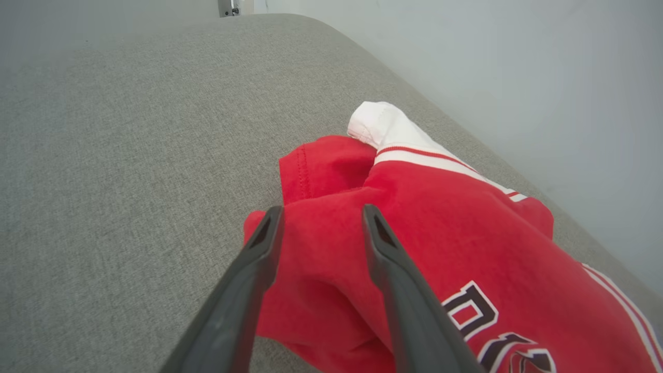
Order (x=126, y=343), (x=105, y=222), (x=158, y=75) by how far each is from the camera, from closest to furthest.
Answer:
(x=126, y=343) → (x=105, y=222) → (x=158, y=75)

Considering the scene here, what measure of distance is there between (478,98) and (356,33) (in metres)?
0.265

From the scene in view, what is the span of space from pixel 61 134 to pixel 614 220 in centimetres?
57.0

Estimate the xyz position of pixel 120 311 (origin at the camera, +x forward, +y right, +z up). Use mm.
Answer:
(127, -108, -65)

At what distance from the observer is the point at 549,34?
0.928ft

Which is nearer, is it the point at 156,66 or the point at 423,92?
the point at 156,66

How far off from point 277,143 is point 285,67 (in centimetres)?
11.5

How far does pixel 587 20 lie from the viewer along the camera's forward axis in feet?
0.834

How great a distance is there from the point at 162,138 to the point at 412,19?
40.6 cm

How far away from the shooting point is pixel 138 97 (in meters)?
0.203

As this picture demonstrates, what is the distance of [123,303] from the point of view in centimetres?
12.8

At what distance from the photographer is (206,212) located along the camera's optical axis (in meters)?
0.160

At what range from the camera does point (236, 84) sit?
235 millimetres

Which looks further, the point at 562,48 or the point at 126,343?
the point at 562,48

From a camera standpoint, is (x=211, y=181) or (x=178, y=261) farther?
(x=211, y=181)

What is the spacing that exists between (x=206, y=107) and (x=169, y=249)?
12.2cm

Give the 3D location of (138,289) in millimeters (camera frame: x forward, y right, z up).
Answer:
(133, -103, -56)

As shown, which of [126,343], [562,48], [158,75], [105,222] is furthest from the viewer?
[562,48]

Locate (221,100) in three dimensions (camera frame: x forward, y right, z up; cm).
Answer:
(21.8, -9.4, 7.4)

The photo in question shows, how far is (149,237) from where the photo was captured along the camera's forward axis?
0.148 meters

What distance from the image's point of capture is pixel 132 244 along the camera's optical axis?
144mm

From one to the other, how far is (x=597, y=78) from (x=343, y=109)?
0.289 metres

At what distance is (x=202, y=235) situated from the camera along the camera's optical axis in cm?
15.2
